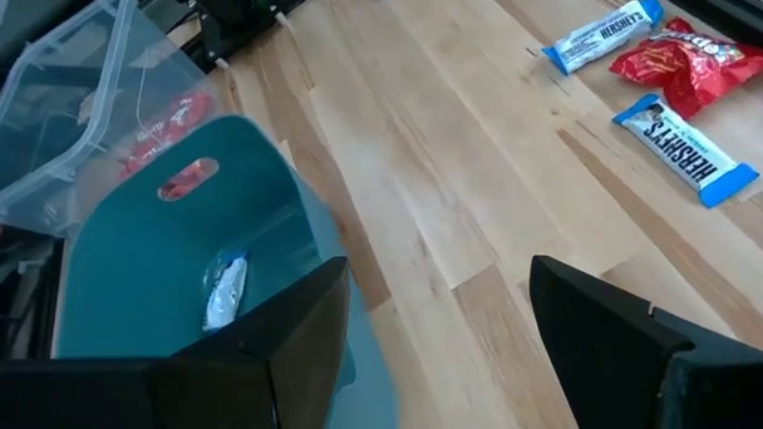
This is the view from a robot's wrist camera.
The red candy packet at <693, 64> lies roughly 11.1 in from the fingertips.
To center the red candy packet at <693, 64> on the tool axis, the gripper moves 7.4 in right and 1.9 in up.
